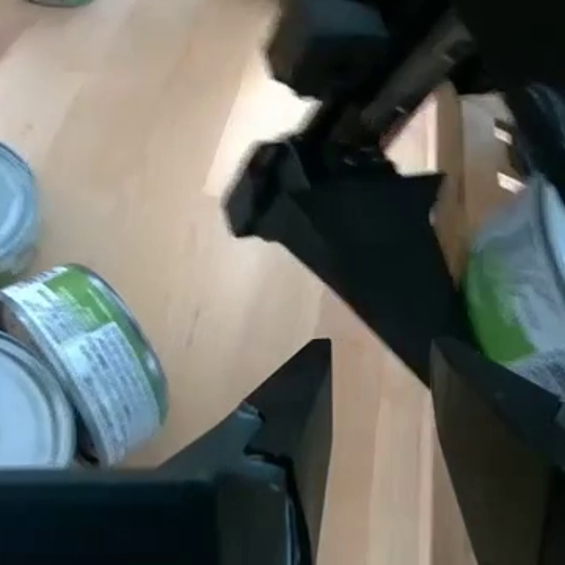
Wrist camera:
Input: Poking the green-labelled tuna tin near <58, 311> so it moves toward the image's vertical centre line: right or left side?
Output: left
Input: Cropping away the half of the image with the green-labelled tuna tin near <58, 311>, which half would be kept, right or left?
Output: right
